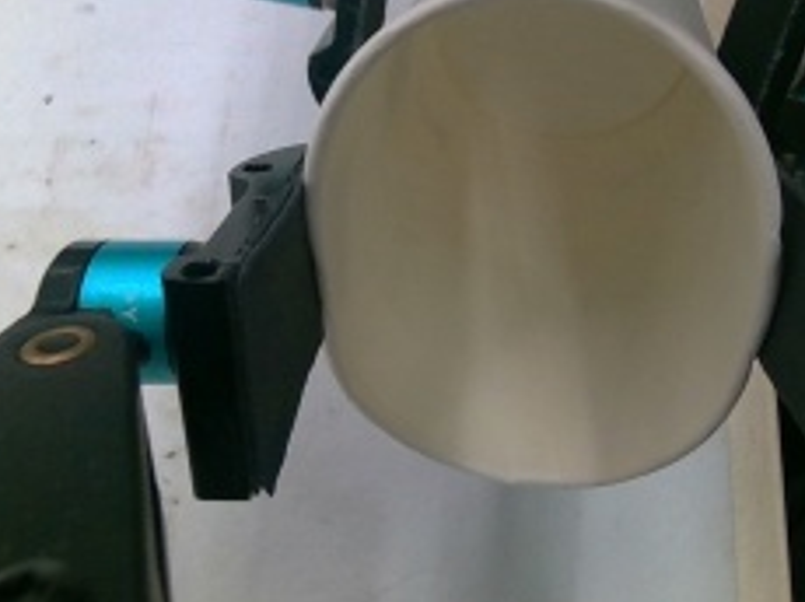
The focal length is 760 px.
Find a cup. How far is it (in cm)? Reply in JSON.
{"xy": [544, 246], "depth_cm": 12.4}
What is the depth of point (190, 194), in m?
0.219
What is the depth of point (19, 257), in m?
0.216
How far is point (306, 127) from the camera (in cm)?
22.5
